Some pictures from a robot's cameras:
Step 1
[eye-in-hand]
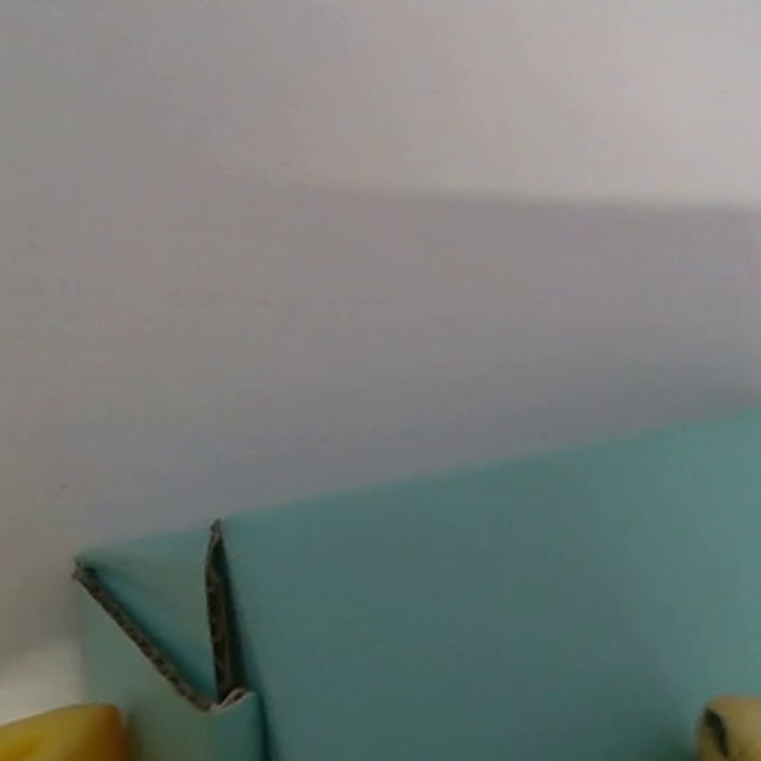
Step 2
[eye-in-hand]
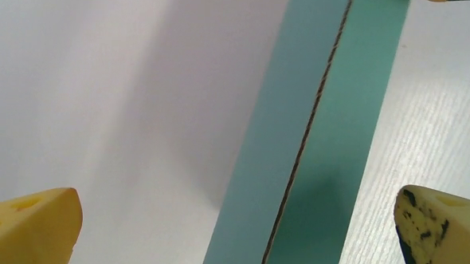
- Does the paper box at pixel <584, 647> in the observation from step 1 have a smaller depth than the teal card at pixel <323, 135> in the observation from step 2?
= yes
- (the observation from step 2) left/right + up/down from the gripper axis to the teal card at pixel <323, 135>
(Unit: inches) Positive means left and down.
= -1.2, -0.2
